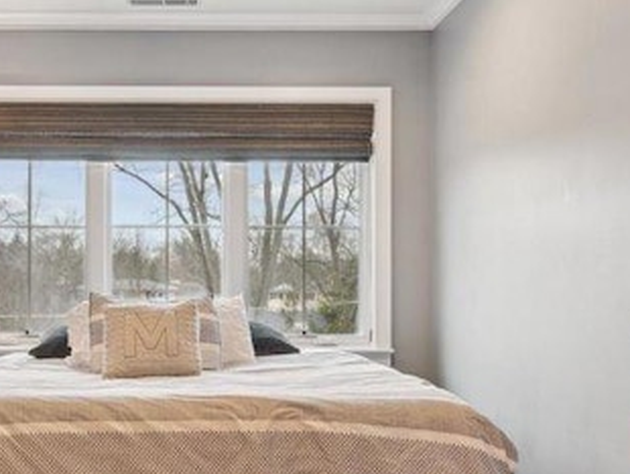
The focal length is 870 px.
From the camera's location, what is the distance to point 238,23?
4.66m

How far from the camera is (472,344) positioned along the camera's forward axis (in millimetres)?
4134

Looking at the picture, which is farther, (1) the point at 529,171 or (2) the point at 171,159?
(2) the point at 171,159

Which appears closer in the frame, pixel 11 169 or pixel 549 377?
pixel 549 377

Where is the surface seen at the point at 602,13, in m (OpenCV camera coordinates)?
(0.89, -0.70, 2.91)

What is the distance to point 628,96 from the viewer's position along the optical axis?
9.00ft

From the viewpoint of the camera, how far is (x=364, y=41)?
4796 millimetres

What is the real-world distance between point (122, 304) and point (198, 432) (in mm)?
1326

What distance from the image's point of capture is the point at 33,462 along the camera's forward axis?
2410 millimetres

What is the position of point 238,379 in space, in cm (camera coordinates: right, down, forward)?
(-29, 53, 322)

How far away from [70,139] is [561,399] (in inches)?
110

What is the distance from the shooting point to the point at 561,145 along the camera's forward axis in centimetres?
319

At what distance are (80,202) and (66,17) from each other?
3.25 ft

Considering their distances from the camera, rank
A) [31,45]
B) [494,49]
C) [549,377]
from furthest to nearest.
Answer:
[31,45] > [494,49] > [549,377]

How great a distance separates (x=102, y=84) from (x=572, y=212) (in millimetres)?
2620

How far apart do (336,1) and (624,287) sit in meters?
2.35

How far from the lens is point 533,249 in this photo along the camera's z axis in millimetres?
3414

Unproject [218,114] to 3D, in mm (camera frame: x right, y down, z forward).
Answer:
(-523, -653, 4654)

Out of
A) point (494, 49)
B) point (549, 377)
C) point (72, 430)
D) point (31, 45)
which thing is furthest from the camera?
point (31, 45)

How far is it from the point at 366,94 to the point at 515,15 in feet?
4.09

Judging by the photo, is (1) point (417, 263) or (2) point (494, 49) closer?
(2) point (494, 49)

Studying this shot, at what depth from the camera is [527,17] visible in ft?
11.6

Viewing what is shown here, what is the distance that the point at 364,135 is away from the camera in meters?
4.79
